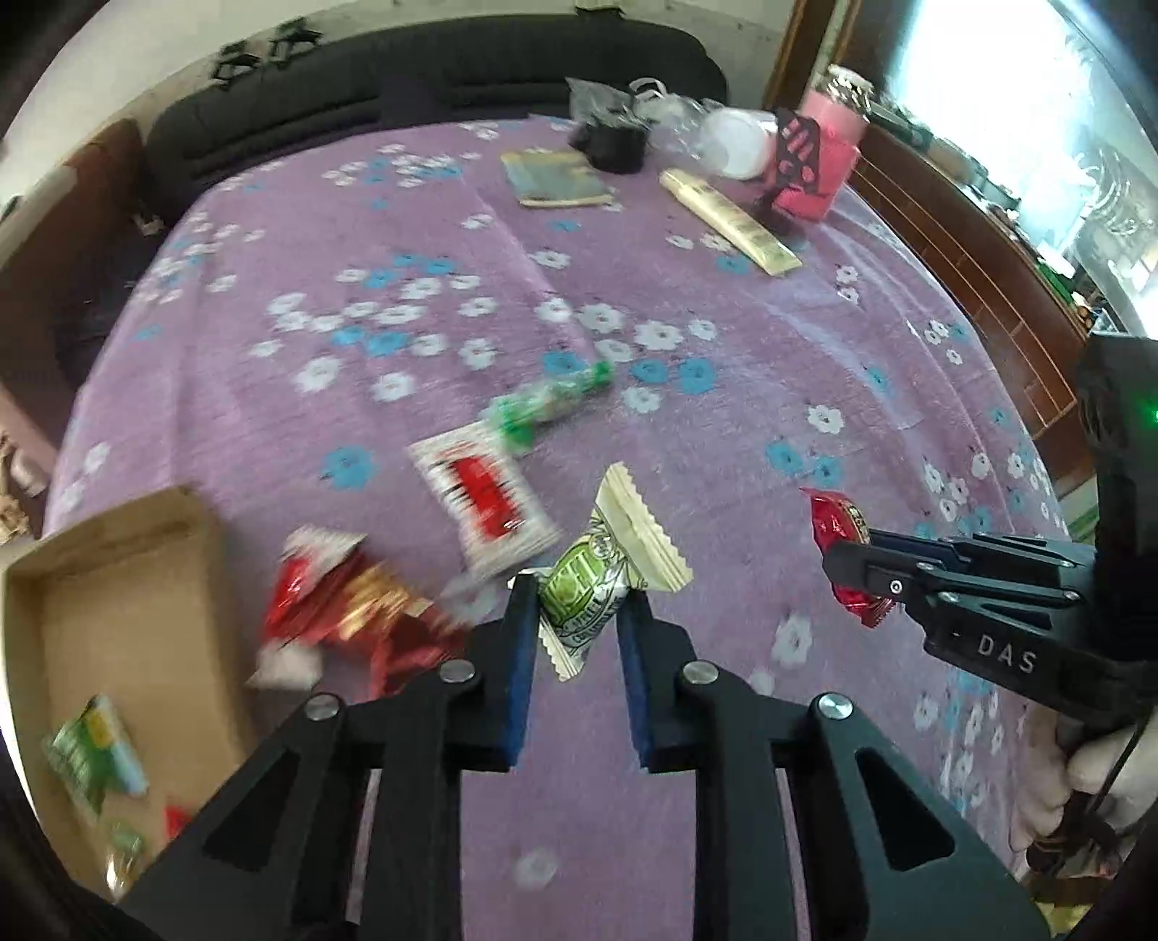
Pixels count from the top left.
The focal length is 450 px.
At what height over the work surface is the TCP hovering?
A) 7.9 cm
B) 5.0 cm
B

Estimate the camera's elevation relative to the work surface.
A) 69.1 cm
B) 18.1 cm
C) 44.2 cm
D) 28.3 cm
B

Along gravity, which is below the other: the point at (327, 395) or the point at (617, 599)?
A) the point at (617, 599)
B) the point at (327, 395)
B

